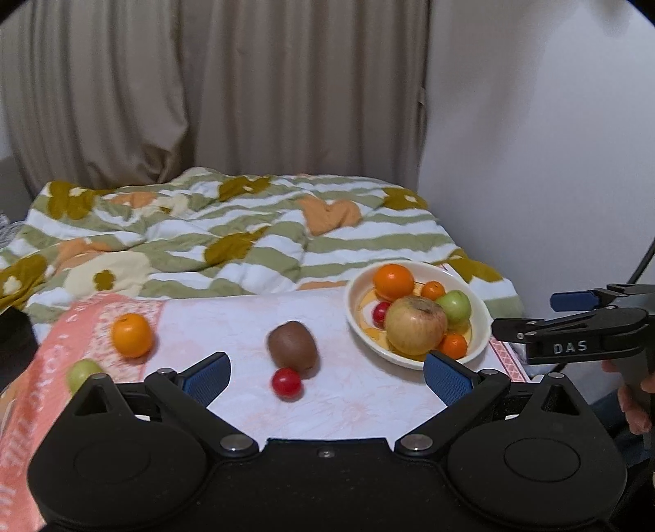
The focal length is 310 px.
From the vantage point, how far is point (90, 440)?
0.160 feet

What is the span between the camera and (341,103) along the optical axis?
4.082 ft

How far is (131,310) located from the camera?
0.386 metres

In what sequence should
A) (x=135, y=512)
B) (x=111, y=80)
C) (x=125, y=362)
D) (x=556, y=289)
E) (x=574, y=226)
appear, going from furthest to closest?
(x=111, y=80)
(x=556, y=289)
(x=574, y=226)
(x=125, y=362)
(x=135, y=512)

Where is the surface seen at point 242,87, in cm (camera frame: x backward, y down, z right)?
(-113.3, -89.2, -38.0)

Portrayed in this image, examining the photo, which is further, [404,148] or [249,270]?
[404,148]

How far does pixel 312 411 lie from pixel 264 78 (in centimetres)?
135.9

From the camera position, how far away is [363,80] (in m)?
1.202

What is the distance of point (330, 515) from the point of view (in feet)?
0.137

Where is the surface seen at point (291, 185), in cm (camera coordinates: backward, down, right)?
(-118.3, -40.1, -14.4)

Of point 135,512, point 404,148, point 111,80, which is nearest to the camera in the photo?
point 135,512

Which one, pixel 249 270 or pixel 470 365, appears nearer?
pixel 470 365

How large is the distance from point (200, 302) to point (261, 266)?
0.307 metres

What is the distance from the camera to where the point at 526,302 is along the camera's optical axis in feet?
2.654

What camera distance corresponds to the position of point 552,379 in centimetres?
8.2

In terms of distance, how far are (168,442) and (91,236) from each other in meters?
1.062

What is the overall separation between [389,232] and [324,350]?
665mm

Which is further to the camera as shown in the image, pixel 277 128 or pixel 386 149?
pixel 386 149

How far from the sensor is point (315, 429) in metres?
0.282

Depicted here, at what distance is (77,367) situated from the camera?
24.7cm

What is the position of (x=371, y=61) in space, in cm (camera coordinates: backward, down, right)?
(-113.4, -104.2, 20.7)

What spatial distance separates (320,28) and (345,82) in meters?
0.296

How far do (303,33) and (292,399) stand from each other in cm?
137.9
